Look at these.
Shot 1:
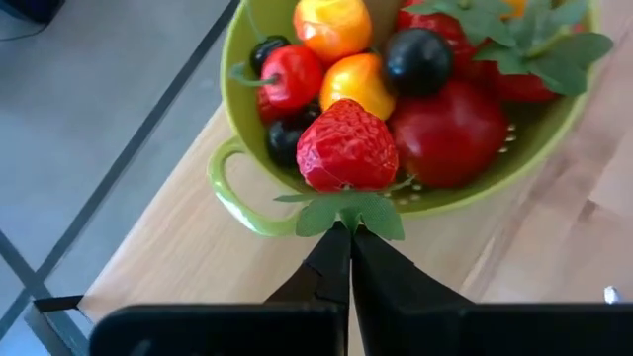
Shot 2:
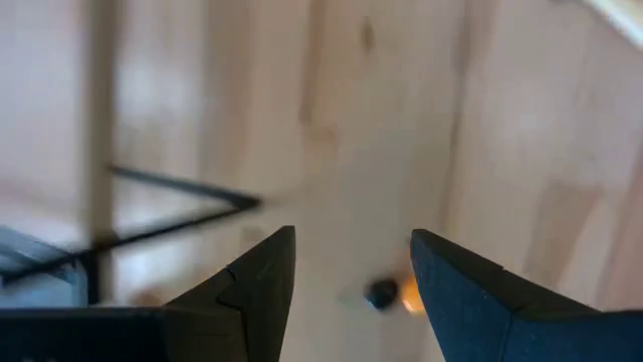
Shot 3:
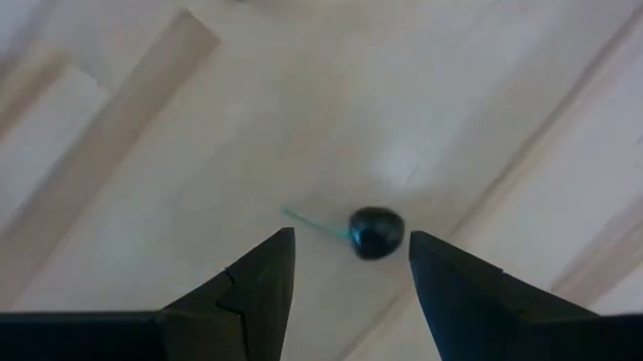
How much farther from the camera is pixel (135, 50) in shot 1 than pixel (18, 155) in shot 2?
1.344m
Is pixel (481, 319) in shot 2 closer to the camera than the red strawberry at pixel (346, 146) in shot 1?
yes
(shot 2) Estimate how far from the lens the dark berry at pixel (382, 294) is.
0.235m
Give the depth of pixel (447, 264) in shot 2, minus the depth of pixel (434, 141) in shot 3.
-0.077m
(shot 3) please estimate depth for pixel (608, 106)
0.157m
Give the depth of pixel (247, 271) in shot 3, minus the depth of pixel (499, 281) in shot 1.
-0.217m
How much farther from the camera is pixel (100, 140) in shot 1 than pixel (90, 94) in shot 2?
1.306m
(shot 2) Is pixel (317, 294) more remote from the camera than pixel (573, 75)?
yes
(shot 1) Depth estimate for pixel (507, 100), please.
0.119m
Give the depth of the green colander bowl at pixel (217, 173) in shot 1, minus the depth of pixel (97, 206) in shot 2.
-0.224m
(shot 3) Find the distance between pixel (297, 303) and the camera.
0.161m
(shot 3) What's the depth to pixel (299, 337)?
0.162m
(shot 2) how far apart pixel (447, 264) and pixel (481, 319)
0.015m
